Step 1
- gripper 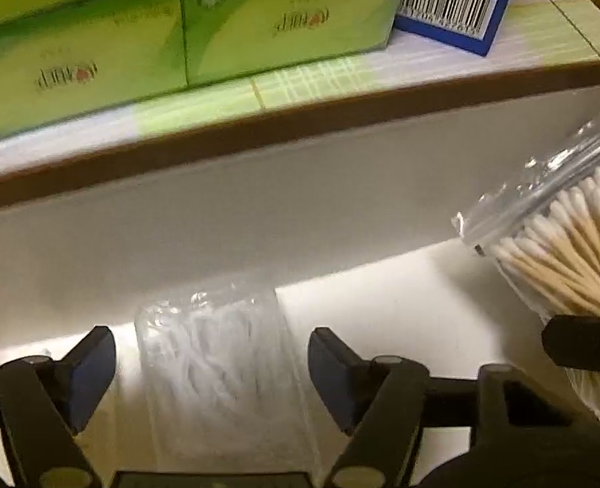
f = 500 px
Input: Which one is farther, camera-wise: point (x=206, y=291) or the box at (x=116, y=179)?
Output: point (x=206, y=291)
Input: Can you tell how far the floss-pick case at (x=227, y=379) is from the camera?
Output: 181 mm
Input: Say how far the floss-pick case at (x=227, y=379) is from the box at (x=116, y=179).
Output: 94 mm
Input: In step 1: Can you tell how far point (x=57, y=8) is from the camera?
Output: 188 mm
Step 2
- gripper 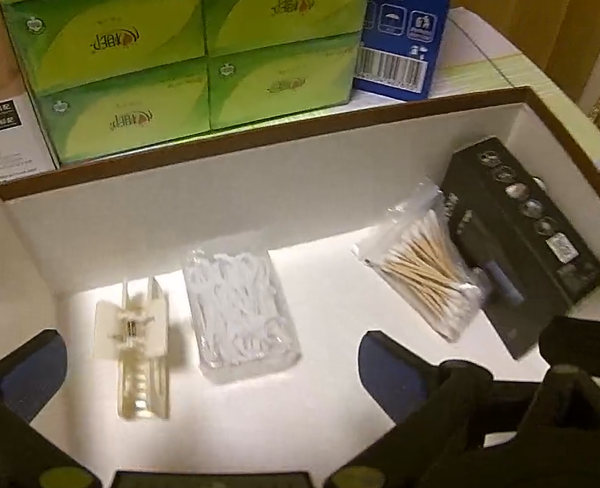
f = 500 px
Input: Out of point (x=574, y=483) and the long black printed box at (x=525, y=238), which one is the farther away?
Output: the long black printed box at (x=525, y=238)
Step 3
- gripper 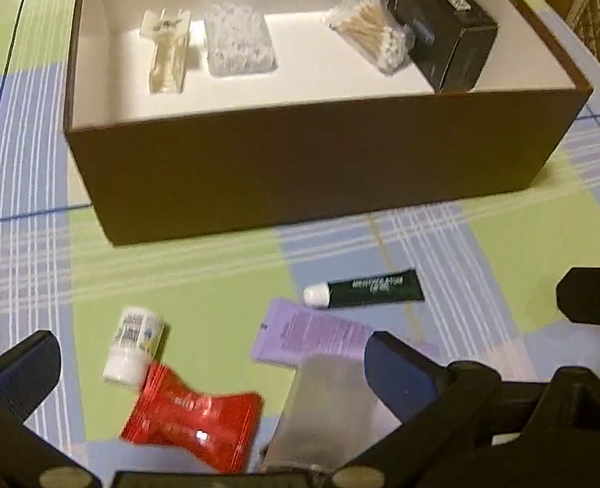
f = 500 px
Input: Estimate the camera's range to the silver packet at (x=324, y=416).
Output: 252 mm
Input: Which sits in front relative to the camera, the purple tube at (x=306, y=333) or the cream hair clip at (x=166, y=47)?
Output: the purple tube
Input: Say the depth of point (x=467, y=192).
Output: 376 mm
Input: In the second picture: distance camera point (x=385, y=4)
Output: 391 mm
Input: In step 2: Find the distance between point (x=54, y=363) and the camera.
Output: 124 mm
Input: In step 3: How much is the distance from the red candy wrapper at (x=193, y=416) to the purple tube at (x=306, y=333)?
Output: 85 mm
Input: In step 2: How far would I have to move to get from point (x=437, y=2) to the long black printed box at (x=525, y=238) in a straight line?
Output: 220 mm
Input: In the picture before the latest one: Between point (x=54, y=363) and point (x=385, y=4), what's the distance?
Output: 385 mm
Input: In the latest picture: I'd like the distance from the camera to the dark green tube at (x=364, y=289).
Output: 323 mm
